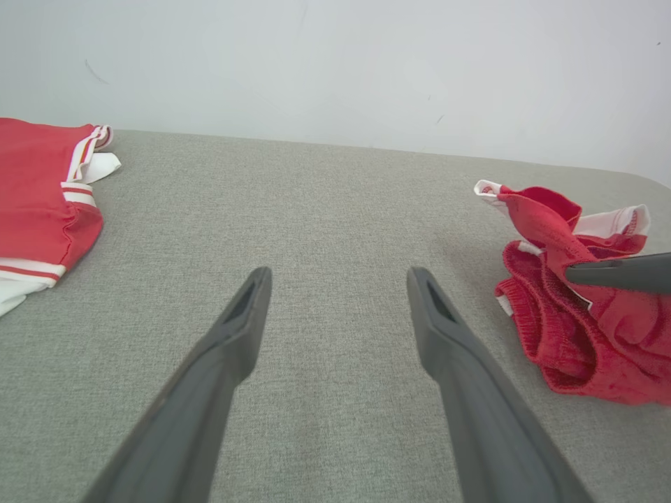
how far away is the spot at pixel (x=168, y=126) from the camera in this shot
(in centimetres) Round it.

About 56 cm

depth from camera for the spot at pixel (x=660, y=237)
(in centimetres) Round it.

About 40 cm

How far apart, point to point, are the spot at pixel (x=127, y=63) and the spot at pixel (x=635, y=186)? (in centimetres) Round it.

About 81 cm

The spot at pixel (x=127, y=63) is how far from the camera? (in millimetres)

About 492 mm

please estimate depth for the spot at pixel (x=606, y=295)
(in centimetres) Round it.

About 19 cm

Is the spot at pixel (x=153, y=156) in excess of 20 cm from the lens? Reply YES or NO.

YES

